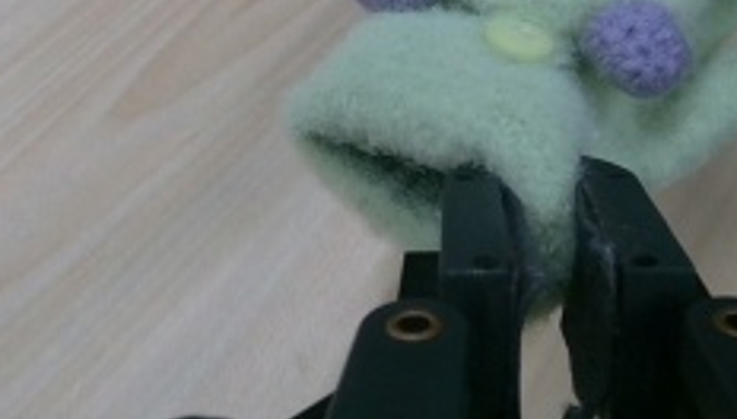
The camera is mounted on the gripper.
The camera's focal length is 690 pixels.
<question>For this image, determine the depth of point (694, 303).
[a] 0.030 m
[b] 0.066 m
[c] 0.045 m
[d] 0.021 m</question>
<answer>[b]</answer>
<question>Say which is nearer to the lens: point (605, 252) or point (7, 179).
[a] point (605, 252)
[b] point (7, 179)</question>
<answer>[a]</answer>
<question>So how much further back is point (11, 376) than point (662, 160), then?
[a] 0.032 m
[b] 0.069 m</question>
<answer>[b]</answer>
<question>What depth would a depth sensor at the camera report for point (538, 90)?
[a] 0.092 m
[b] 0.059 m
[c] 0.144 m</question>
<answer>[a]</answer>
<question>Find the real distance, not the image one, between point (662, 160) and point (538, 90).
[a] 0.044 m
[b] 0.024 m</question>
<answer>[b]</answer>
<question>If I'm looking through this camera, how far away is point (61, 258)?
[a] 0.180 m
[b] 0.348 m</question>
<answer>[a]</answer>
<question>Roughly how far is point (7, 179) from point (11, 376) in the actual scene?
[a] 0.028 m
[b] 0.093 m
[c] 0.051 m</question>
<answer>[c]</answer>
